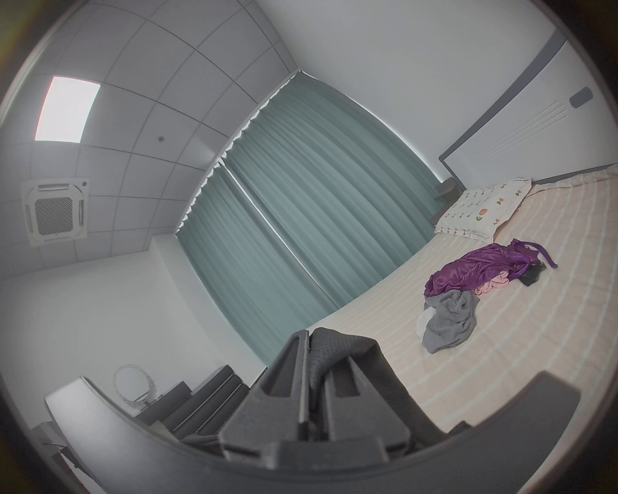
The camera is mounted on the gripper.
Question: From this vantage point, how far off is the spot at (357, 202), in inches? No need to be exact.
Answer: 64

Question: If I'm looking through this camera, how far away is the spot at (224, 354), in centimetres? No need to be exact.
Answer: 197

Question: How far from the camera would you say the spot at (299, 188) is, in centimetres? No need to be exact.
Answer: 178

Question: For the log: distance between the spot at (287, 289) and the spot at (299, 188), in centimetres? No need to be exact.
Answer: 118

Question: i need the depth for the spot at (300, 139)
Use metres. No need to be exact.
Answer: 1.70

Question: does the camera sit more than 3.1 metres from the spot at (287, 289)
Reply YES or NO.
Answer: NO

